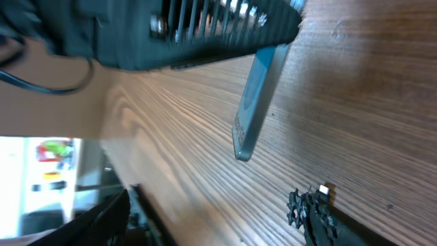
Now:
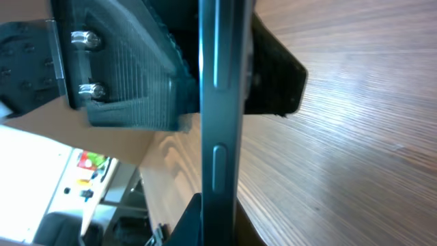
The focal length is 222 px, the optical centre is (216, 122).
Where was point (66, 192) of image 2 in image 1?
[35, 189]
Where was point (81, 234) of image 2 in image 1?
[66, 221]
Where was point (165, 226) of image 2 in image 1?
[138, 186]
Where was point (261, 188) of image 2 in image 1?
[218, 115]
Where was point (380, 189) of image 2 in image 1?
[328, 72]
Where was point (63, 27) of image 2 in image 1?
out of view
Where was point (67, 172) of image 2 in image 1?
[29, 170]
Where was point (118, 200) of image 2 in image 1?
[95, 182]
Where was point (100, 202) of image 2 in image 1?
[77, 189]
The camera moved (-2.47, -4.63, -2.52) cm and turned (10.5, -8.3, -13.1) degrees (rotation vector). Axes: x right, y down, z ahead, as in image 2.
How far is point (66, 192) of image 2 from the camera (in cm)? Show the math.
Same point in image 1: (35, 189)
Lens distortion: small
Without the rotation = (35, 189) rotated by (-10.5, 8.3, 13.1) degrees = (61, 188)
Shift in x = 61 - 66 = -5 px, too small to triangulate
Depth: about 206.4 cm
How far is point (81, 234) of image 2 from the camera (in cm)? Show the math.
Same point in image 1: (66, 221)
Lens distortion: small
Without the rotation = (66, 221) rotated by (-10.5, 8.3, 13.1) degrees = (76, 228)
Shift in y = 228 - 234 = -6 px, too small to triangulate
Depth: about 200.1 cm
